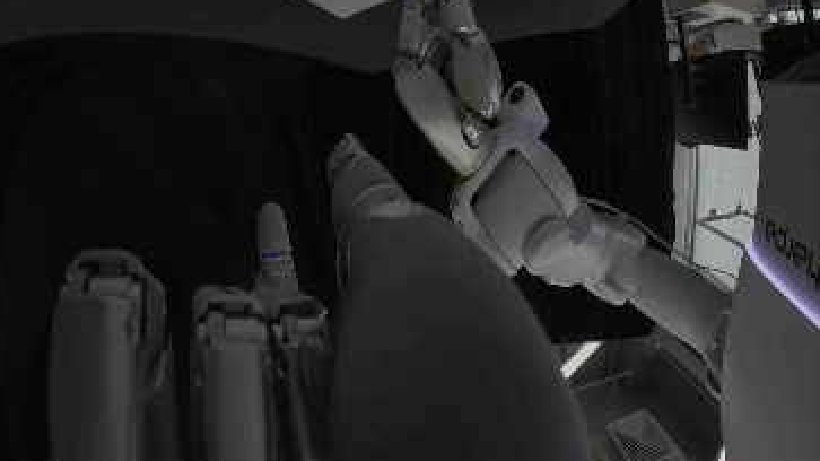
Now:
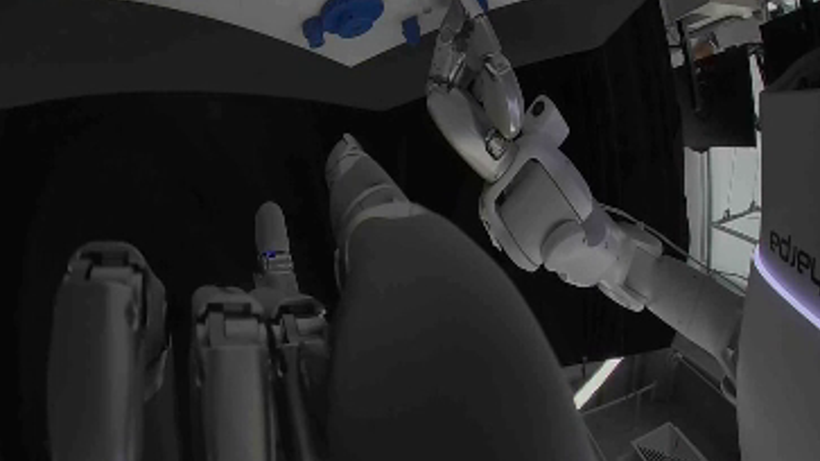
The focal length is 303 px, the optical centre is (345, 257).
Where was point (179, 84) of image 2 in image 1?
[160, 25]
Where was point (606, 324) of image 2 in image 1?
[588, 307]
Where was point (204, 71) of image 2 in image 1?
[186, 11]
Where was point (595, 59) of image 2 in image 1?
[591, 43]
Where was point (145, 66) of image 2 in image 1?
[124, 2]
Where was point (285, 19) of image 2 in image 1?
out of view
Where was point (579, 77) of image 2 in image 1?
[574, 60]
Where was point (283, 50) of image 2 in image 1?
out of view
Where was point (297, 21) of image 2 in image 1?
out of view
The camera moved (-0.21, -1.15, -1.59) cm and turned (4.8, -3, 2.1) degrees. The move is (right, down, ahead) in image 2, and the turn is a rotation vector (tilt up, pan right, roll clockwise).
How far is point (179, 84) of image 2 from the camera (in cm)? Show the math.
Match in image 1: (160, 25)
Lens distortion: too large to triangulate
Depth: about 29.5 cm
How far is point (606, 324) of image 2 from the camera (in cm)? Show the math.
Match in image 1: (588, 307)
Lens distortion: too large to triangulate
Depth: about 114.2 cm
